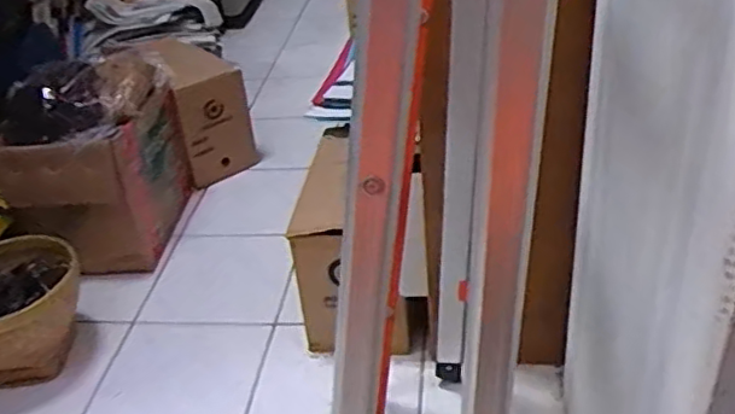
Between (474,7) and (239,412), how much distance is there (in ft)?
2.553

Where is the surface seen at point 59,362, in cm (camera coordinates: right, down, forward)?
(-55.8, 28.2, 130.5)

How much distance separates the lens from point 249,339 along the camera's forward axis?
1389 mm

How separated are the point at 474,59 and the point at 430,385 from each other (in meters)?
0.584

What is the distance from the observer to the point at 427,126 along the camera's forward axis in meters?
1.007

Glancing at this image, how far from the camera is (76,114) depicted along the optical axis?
147.5cm

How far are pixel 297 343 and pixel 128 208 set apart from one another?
1.535 ft

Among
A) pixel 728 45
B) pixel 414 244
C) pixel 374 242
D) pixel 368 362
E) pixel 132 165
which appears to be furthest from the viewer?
pixel 132 165

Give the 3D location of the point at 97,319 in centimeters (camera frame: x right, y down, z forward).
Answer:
(-54.6, 22.7, 145.6)

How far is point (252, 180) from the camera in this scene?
71.88 inches

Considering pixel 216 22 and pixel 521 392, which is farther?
pixel 216 22

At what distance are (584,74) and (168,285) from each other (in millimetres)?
1008

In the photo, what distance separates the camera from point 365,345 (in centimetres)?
59.2

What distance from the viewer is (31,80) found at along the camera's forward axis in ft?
4.946

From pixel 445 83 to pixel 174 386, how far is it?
0.761 m

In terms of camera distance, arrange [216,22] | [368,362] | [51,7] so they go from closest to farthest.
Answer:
[368,362] < [51,7] < [216,22]

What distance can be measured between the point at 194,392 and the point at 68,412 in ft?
0.724

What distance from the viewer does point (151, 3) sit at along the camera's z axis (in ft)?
7.186

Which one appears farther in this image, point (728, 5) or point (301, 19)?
point (301, 19)

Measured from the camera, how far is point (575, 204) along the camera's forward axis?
1030 mm

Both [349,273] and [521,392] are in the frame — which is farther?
[521,392]

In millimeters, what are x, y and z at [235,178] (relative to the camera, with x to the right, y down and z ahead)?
(-338, -74, 1862)

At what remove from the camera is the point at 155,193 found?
160.8 cm
